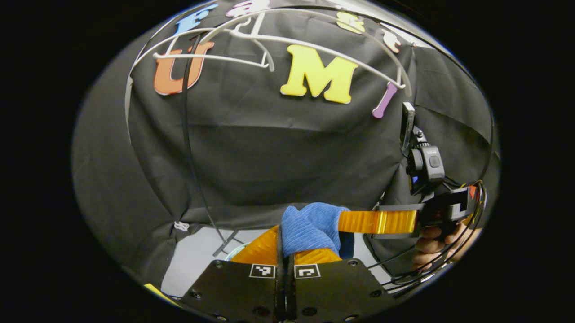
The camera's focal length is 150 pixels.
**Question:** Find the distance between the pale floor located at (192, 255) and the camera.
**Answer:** Roughly 0.654 metres.

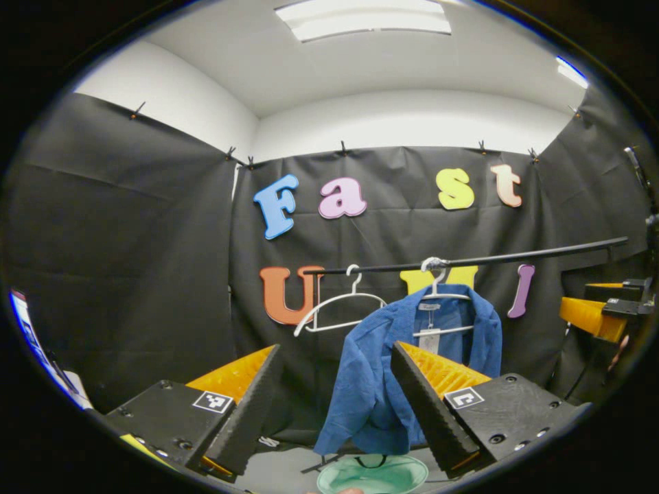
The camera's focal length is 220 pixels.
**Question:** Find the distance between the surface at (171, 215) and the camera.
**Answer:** Roughly 0.741 metres.

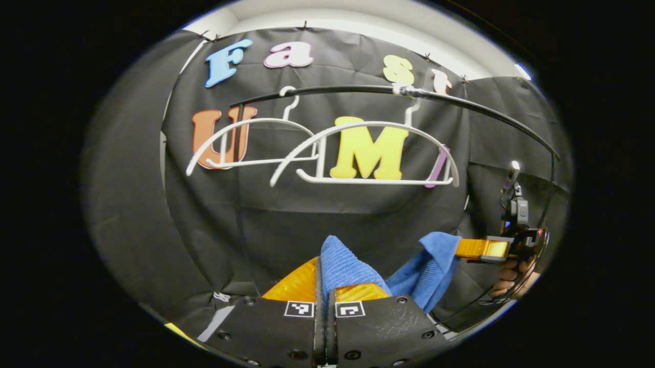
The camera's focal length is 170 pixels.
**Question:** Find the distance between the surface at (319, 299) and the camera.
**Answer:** Roughly 0.071 metres.

